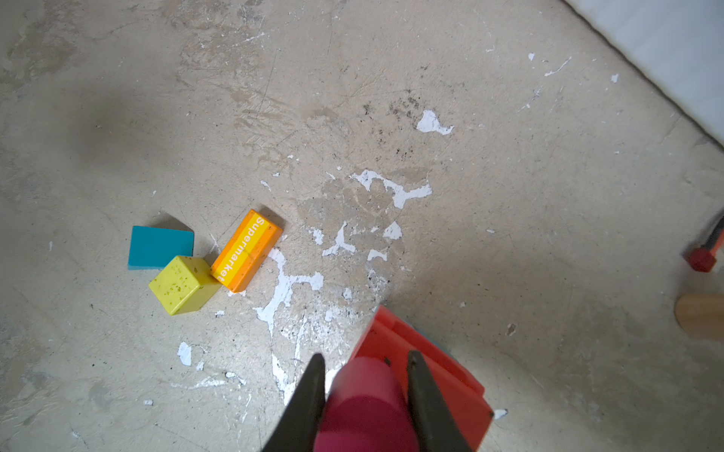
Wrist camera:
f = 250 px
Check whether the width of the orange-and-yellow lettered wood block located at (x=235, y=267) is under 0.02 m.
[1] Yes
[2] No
[2] No
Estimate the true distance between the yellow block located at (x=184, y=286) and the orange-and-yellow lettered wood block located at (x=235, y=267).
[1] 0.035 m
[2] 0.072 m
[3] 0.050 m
[1] 0.035 m
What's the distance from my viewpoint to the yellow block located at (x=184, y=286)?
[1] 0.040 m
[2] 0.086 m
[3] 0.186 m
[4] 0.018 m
[3] 0.186 m
